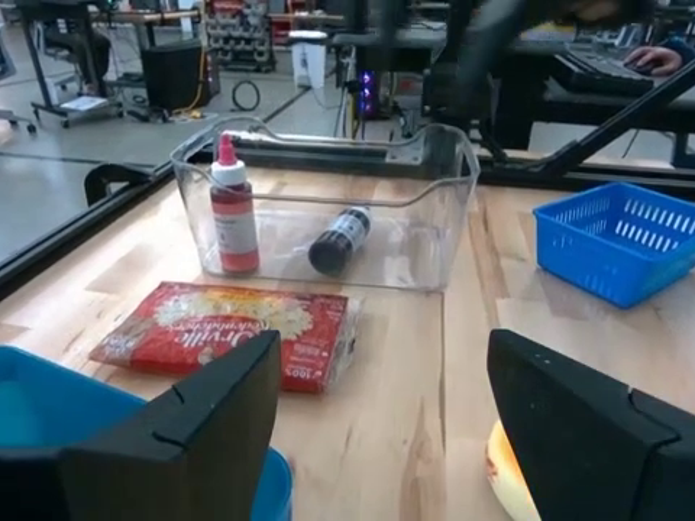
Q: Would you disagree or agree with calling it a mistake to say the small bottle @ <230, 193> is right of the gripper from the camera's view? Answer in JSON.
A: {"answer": "agree"}
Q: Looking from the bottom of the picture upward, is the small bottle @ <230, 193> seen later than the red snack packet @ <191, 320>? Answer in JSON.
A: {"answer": "yes"}
